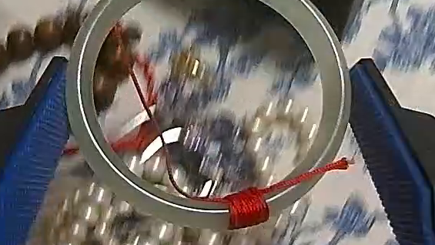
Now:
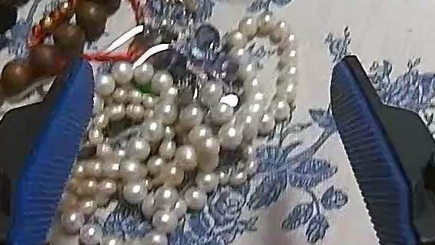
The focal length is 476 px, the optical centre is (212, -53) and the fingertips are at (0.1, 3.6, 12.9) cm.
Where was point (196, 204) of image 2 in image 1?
out of view
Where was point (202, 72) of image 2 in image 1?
[216, 172]
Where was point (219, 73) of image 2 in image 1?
[234, 173]
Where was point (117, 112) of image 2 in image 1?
[125, 211]
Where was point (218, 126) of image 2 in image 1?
[229, 237]
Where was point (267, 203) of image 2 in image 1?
out of view
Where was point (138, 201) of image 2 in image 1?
out of view
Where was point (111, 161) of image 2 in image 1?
out of view
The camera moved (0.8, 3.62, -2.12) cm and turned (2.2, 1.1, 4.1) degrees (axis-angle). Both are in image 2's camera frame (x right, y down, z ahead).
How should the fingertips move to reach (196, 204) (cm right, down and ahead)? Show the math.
Same point in image 1: out of view, so can't triangulate
Depth: about 13.8 cm
Right of the camera: about -0.5 cm
Down from the camera: about 8.3 cm
Offset = (right, down, depth) - fingertips = (-0.5, 8.3, 13.8) - (0.1, 3.6, 12.9) = (-0.6, 4.7, 0.9) cm
Between the fingers? no
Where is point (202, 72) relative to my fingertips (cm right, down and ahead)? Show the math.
Same point in image 1: (216, 172)
Lens distortion: too large to triangulate
Depth: about 16.4 cm
Right of the camera = (x - centre x) * depth / focal length = (202 - 212) * 16.4 / 476 = -0.3 cm
Down from the camera = (y - centre y) * depth / focal length = (72 - (-53)) * 16.4 / 476 = 4.3 cm
Offset = (right, down, depth) - fingertips = (-0.3, 4.3, 16.4) - (0.1, 3.6, 12.9) = (-0.4, 0.7, 3.5) cm
Between the fingers? no
